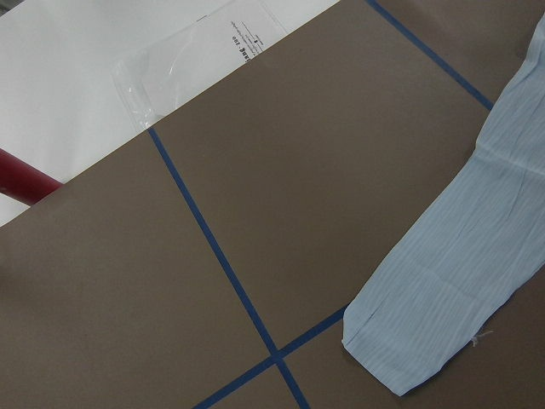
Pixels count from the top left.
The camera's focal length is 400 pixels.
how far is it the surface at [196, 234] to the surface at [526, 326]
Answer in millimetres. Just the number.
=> 404
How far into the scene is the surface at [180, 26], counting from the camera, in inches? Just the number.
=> 33.1
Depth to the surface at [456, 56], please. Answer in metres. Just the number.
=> 0.550
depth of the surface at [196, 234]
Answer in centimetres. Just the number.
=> 54.2
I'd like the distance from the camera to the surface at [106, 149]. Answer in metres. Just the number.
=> 0.765
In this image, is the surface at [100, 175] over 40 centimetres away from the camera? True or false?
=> True
